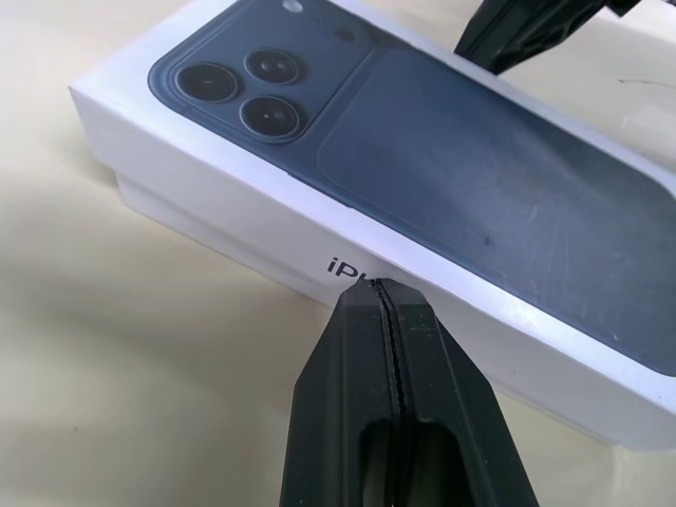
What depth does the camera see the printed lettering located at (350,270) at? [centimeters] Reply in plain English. From the viewpoint of this photo, the printed lettering located at (350,270) is 10.0 cm away.
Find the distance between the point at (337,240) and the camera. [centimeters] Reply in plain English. Seen from the camera, the point at (337,240) lies at a depth of 9.3 cm.
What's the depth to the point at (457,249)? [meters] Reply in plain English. Measured from the camera, the point at (457,249) is 0.098 m away.
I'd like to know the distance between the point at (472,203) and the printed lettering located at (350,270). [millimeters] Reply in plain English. The estimated distance from the printed lettering located at (350,270) to the point at (472,203) is 37 mm.
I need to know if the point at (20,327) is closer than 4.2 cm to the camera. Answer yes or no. No
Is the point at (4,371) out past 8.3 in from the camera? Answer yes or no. No
